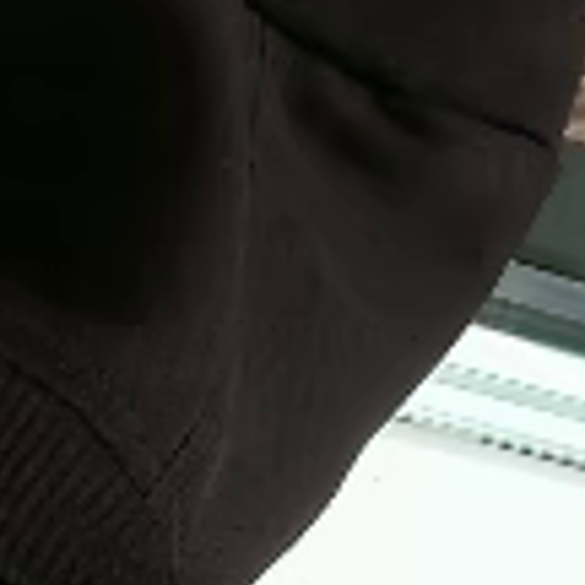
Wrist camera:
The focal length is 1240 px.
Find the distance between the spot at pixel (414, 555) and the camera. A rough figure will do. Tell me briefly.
The z-distance from the camera to the spot at pixel (414, 555) is 44 centimetres.

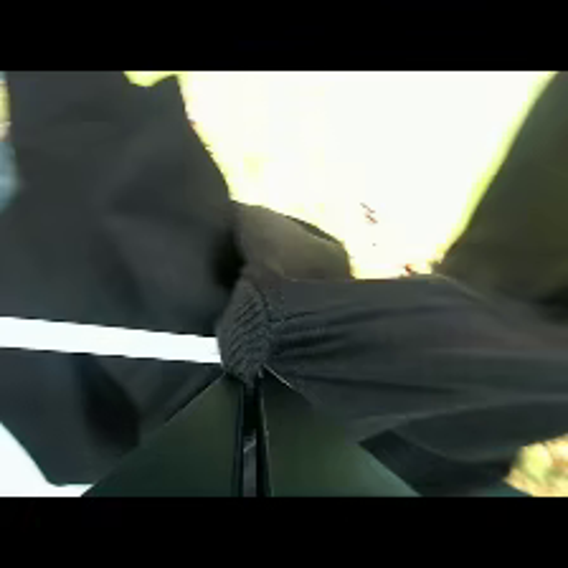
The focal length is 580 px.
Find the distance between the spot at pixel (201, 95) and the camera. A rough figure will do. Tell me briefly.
The z-distance from the camera to the spot at pixel (201, 95) is 48 centimetres.

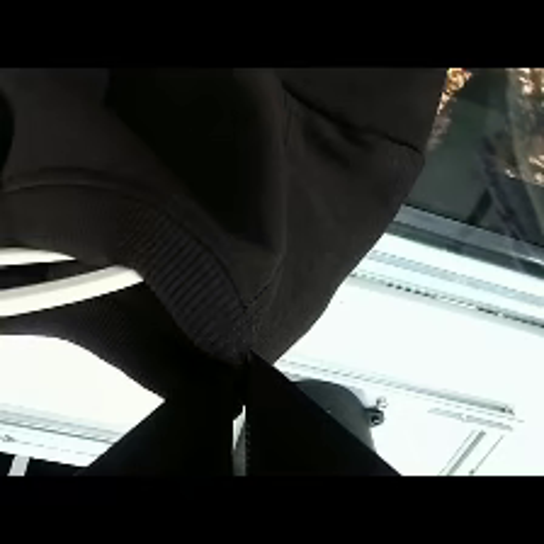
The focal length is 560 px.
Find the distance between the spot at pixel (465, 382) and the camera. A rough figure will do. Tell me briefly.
The z-distance from the camera to the spot at pixel (465, 382) is 47 centimetres.

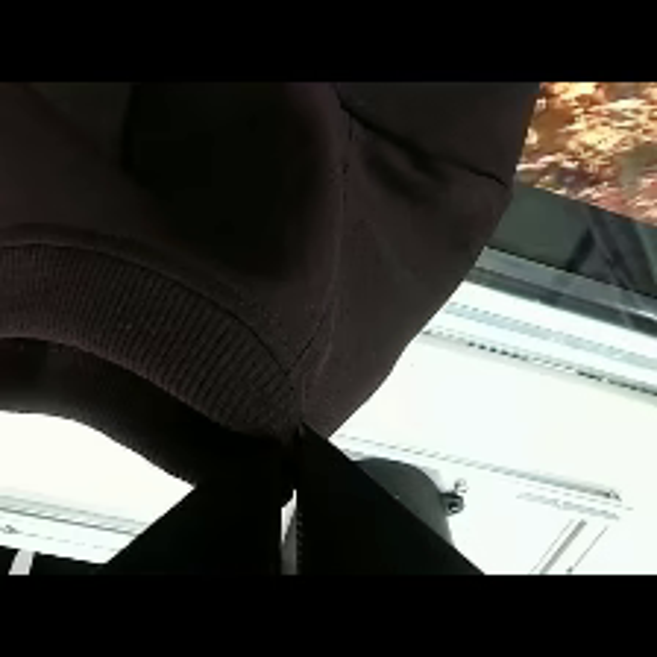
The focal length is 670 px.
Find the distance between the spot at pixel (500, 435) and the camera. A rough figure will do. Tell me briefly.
The z-distance from the camera to the spot at pixel (500, 435) is 45 centimetres.

